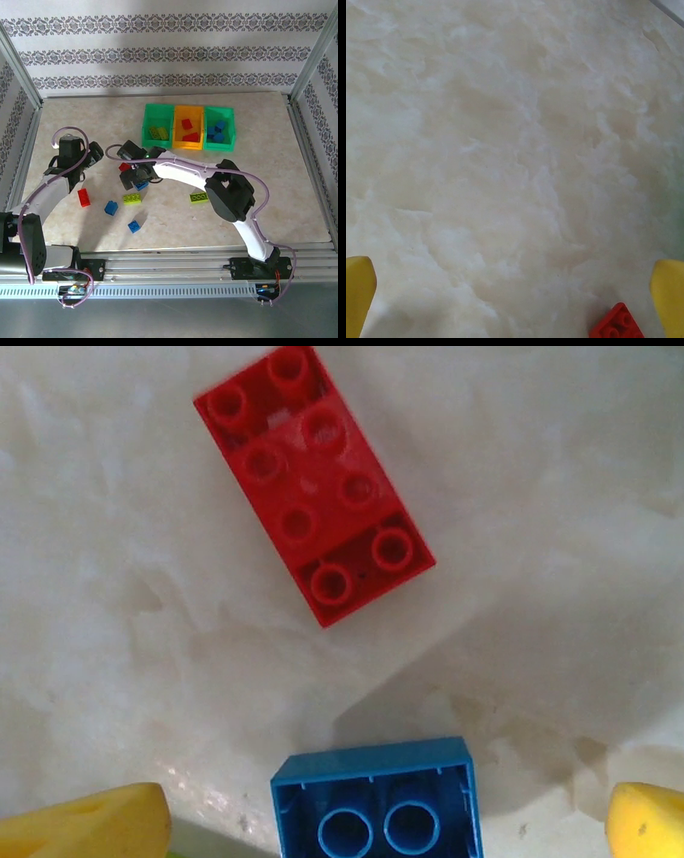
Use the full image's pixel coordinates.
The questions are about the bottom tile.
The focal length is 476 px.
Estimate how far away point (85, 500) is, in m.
0.13
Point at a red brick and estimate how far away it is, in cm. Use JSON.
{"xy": [314, 491], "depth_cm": 11.0}
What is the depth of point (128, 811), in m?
0.08
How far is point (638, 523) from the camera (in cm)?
12.8
